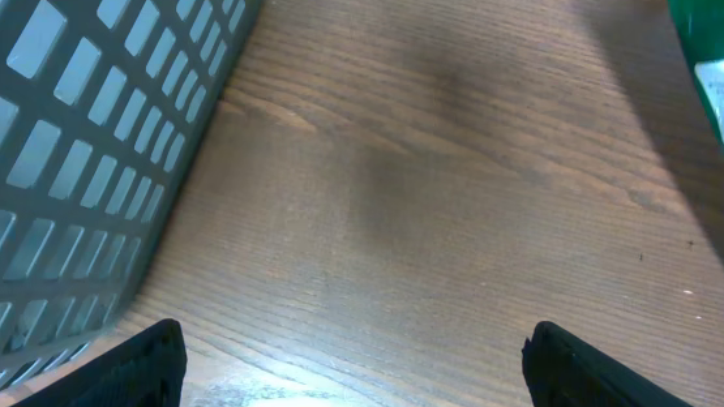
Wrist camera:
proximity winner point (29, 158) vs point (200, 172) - Point (29, 158)
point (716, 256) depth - 309 millimeters
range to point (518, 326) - 301 millimeters
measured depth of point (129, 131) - 212 millimeters
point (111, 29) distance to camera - 172 millimeters
